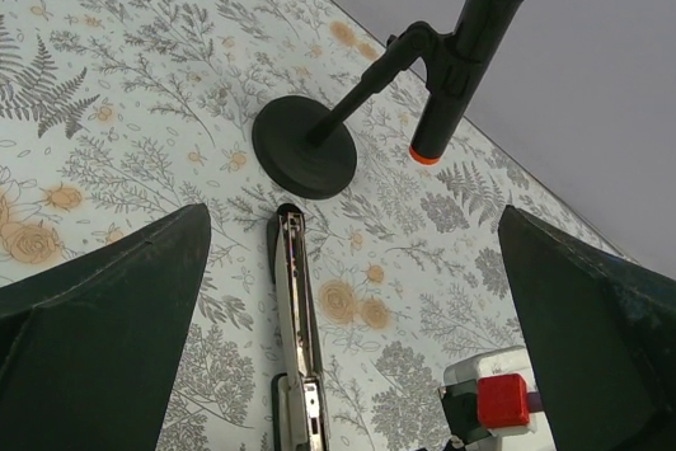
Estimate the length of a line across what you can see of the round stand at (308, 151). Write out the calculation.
Physical span ≈ 11.1 cm
Endpoints: (264, 107), (344, 187)
Apparent span = √((344 − 264)² + (187 − 107)²) = 113 px
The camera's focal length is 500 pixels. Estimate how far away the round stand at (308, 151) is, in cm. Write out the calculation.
Distance = focal length × physical span ÷ apparent span = 500 × 11.1 ÷ 113 = 49.1 cm
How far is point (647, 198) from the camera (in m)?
0.740
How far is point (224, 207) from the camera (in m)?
0.424
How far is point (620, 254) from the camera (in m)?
0.805
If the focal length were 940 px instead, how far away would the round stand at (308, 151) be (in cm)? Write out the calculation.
Distance = focal length × physical span ÷ apparent span = 940 × 11.1 ÷ 113 = 92.3 cm
